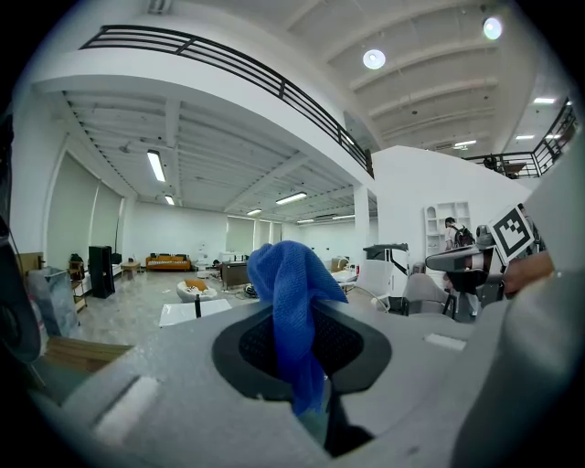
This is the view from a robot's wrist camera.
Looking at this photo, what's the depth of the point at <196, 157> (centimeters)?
The point at <196, 157> sits about 214cm away.

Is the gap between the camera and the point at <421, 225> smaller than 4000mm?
yep

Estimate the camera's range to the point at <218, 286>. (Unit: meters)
Somewhere near 3.66m.

